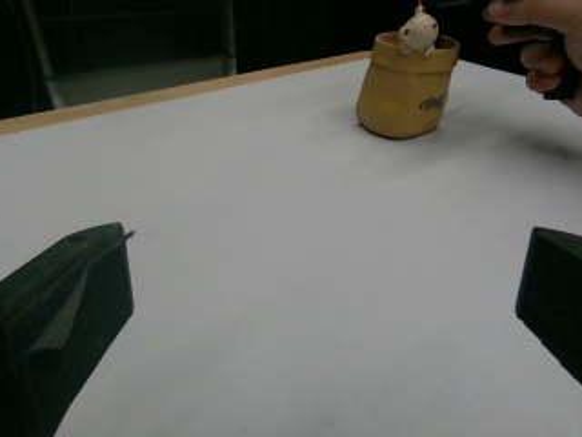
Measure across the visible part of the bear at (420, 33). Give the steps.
True span ≈ 2.7 cm
Edge pixels: (406, 23), (434, 43)
Span in the image = √((434 - 406)² + (43 - 23)²) = 34 px
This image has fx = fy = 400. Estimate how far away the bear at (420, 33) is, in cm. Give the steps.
Distance from the camera = focal length × true span / span in the image = 400 × 2.7 / 34 = 31.8 cm
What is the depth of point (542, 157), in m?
0.34
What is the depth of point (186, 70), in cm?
175.0
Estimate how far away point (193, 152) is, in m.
0.33
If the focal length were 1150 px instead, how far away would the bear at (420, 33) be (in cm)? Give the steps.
Distance from the camera = focal length × true span / span in the image = 1150 × 2.7 / 34 = 91.3 cm
